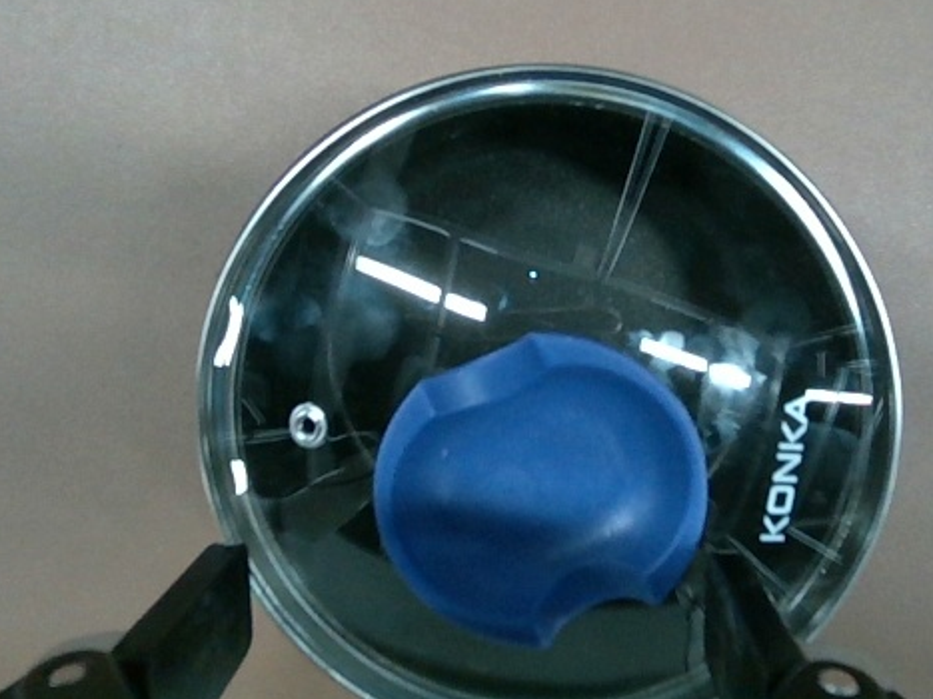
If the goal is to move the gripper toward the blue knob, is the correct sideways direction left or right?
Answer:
right
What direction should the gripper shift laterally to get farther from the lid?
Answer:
left
